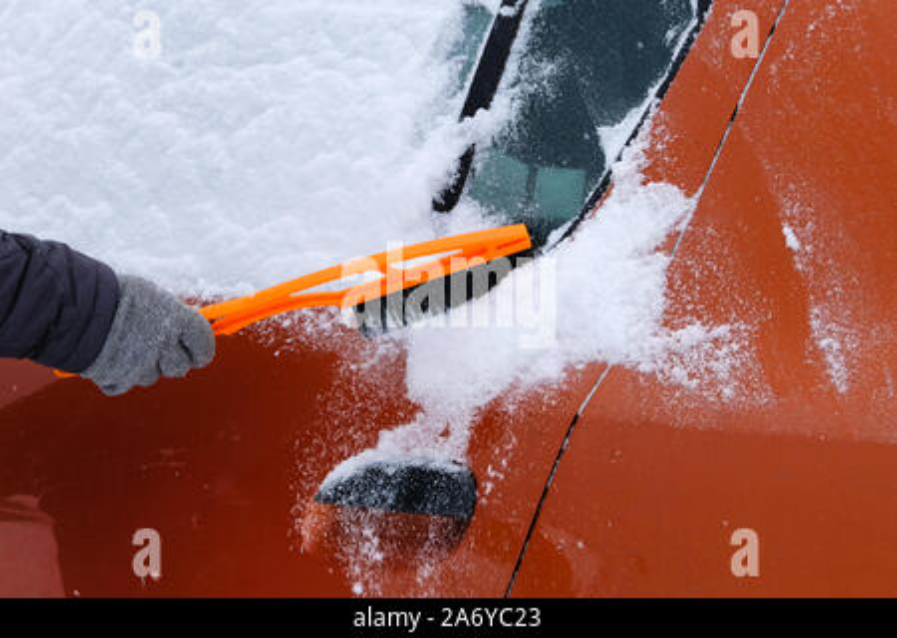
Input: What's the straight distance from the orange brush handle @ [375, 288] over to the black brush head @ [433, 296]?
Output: 5.9 cm
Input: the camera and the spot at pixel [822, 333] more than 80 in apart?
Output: no
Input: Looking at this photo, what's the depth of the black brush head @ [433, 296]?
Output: 98.9 cm
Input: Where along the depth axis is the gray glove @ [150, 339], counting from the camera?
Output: 98.2 cm
